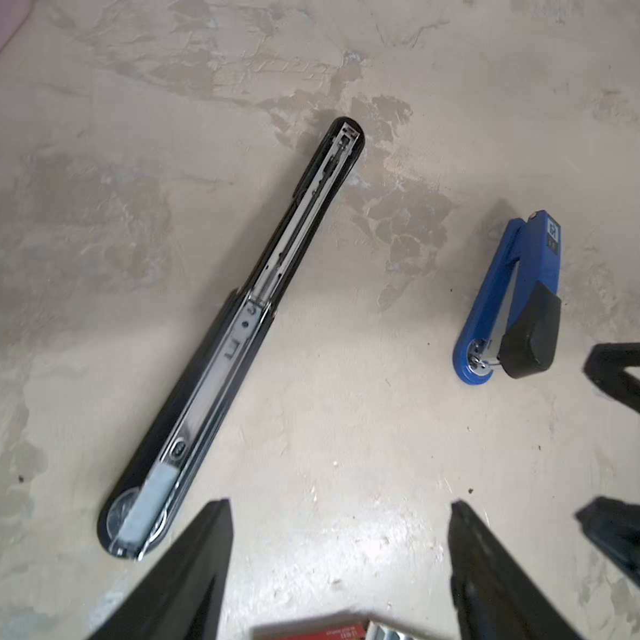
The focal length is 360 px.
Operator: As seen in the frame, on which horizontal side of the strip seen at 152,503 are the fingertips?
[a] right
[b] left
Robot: [a]
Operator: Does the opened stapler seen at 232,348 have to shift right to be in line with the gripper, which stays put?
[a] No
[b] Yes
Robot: [b]
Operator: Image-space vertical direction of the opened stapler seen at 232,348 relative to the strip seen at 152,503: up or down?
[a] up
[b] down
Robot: [a]
